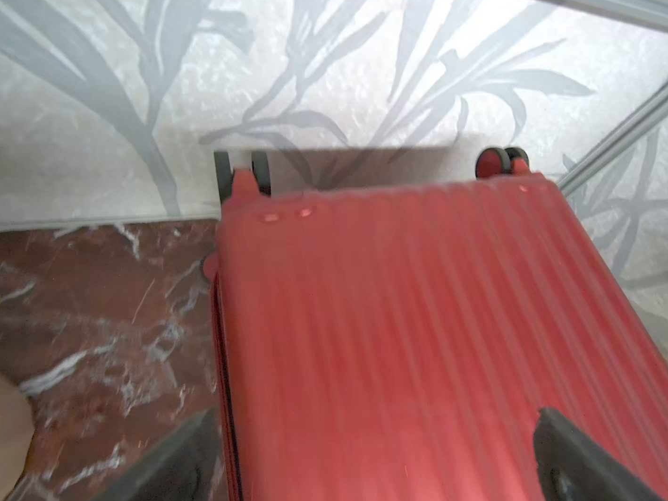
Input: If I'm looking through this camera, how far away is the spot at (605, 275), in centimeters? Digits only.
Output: 28.4
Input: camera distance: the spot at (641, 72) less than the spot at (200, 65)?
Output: No.
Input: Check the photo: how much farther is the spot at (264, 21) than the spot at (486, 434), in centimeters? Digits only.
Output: 10.3
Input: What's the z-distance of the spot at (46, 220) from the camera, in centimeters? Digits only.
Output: 48.3
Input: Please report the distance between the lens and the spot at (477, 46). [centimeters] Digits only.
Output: 37.6
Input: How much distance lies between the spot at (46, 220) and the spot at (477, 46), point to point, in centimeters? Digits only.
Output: 60.7
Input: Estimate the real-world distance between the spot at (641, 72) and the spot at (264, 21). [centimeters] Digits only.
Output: 59.1
